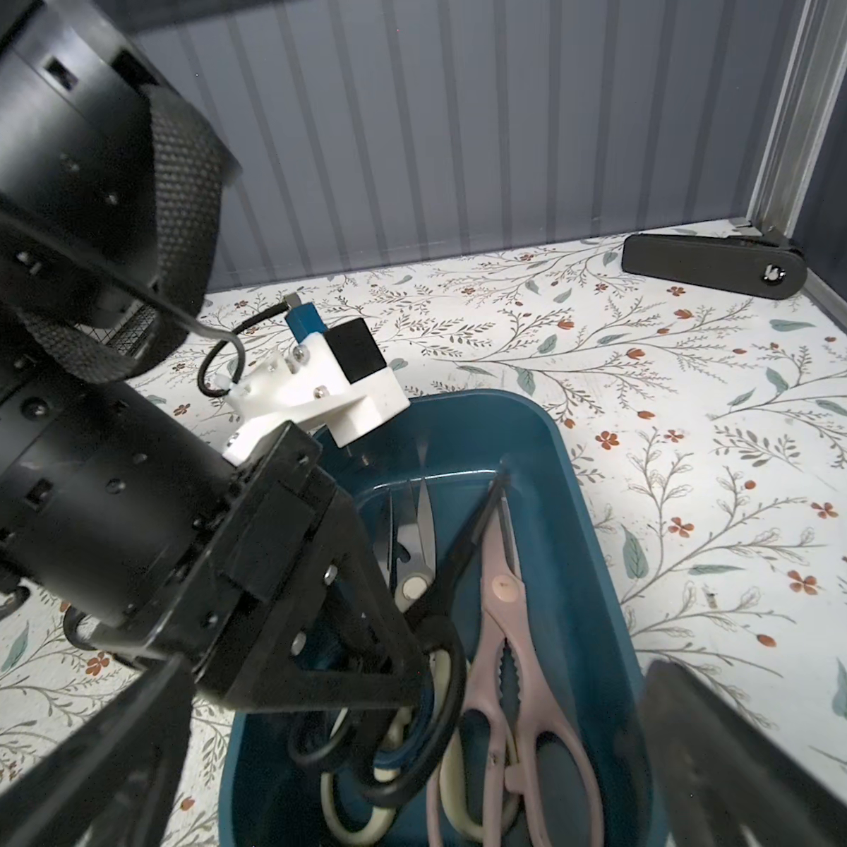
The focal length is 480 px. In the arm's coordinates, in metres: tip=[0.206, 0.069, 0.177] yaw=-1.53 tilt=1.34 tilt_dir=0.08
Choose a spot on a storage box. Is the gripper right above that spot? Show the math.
Storage box: pixel (577, 515)
Going straight down, the gripper lands: below the picture
Gap right in the picture ~ 0.060 m
Gap up in the picture ~ 0.114 m
Picture right, in the arm's axes = (cos(yaw), sin(yaw)) = (cos(-1.53), sin(-1.53)) = (0.041, -0.999)
Picture up, in the arm's axes = (-sin(yaw), cos(yaw)) = (0.999, 0.041)
Move = gap right * picture right + gap up * picture up = 0.060 * (0.041, -0.999) + 0.114 * (0.999, 0.041) = (0.116, -0.055) m
New position = tip + move = (0.206, 0.069) + (0.116, -0.055) = (0.322, 0.014) m
Length of the move = sqrt(0.116**2 + (-0.055)**2) = 0.128 m
Lined up (within 0.02 m)? 0.128 >= 0.02, so no
